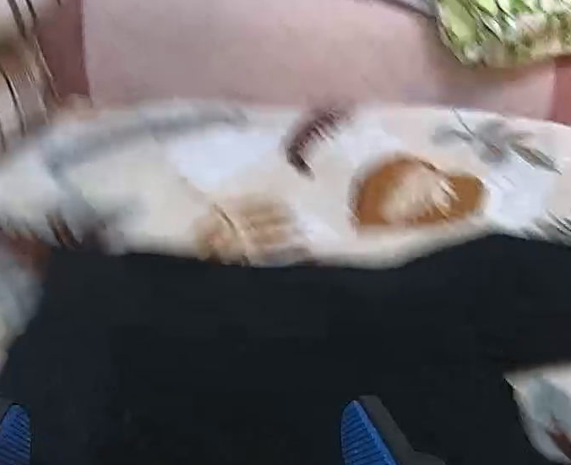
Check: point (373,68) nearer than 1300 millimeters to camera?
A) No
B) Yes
B)
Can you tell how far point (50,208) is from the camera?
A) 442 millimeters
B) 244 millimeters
A)
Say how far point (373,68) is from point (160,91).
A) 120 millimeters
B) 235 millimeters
B)
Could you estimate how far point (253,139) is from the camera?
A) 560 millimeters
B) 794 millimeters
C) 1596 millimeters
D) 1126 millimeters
A)
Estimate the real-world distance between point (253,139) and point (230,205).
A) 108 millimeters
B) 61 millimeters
A)
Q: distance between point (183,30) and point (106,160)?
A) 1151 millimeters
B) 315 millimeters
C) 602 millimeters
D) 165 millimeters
D)
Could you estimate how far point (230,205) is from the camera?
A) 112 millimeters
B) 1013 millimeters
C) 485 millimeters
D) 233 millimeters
C)
